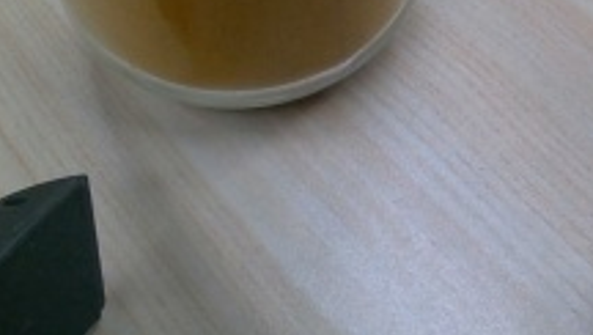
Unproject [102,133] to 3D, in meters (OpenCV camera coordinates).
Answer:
(-0.048, -0.009, 0.151)

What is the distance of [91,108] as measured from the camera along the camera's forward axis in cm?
15.4

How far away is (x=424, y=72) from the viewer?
0.156m

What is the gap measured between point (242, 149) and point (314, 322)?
0.150 feet

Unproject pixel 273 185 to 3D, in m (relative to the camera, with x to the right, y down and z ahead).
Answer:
(-0.005, 0.004, 0.143)

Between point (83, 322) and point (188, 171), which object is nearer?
point (83, 322)

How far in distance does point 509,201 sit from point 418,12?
0.060 metres

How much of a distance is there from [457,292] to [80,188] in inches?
3.20

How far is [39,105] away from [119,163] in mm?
28

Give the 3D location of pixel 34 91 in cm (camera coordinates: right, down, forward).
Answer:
(-6.7, -1.9, 15.7)

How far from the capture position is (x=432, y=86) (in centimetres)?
15.4

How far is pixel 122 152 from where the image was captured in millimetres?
148

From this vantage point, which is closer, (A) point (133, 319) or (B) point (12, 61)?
(A) point (133, 319)

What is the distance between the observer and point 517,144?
5.72 inches

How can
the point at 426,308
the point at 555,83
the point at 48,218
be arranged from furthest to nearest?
the point at 555,83 → the point at 426,308 → the point at 48,218

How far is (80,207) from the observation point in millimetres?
92

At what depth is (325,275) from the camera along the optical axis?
132 mm

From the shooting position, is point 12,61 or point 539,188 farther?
point 12,61

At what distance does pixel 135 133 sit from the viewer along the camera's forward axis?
15.0 cm

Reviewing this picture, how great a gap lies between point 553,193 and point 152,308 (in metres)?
0.096

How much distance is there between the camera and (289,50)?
0.433 feet

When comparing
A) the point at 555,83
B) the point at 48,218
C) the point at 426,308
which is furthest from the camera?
the point at 555,83

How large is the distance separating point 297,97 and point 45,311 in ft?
0.263
